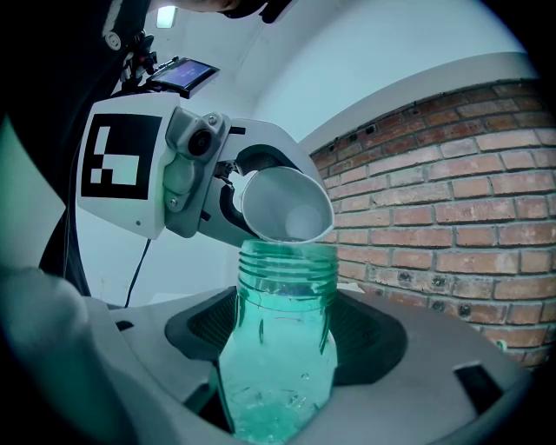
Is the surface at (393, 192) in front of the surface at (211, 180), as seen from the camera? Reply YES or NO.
NO
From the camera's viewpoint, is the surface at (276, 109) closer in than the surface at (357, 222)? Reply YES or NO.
NO
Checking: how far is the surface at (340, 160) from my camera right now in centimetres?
48.2
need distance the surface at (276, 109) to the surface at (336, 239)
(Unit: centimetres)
100.8
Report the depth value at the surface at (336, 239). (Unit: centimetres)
45.9
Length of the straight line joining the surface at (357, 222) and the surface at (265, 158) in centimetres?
39.5
